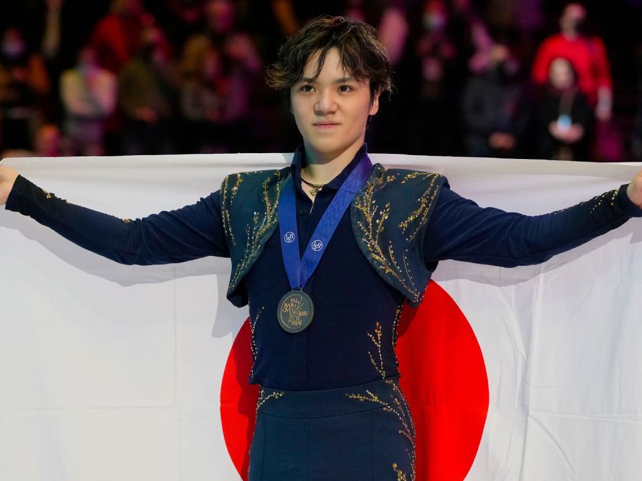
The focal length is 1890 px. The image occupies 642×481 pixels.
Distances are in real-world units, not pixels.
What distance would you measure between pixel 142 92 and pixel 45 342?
777cm

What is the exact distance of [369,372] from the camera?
4.37 metres

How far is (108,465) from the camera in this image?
5387mm

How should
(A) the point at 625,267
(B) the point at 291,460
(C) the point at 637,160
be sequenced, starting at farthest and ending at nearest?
(C) the point at 637,160 > (A) the point at 625,267 > (B) the point at 291,460

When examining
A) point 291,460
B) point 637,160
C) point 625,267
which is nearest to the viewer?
point 291,460

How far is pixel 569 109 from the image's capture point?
12231 mm

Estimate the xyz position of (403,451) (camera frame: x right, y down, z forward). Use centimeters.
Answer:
(19, 49, 439)

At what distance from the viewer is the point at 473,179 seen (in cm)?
522

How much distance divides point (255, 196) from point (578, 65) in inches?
328

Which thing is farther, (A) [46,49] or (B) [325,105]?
(A) [46,49]

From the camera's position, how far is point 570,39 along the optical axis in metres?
12.8

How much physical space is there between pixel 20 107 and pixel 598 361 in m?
8.89

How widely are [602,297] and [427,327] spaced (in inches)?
21.1

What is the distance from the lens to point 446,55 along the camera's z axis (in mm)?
13026

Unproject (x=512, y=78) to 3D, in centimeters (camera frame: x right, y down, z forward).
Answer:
(129, -109, 1273)

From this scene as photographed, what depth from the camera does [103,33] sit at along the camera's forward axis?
13.7m

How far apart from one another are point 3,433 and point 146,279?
1.96ft

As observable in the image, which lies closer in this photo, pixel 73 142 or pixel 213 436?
pixel 213 436

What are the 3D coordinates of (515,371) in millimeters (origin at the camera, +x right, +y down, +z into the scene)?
(542, 364, 5262)

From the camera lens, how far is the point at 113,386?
541 cm

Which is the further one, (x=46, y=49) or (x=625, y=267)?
(x=46, y=49)

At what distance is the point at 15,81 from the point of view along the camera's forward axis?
1359cm

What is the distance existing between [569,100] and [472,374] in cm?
715
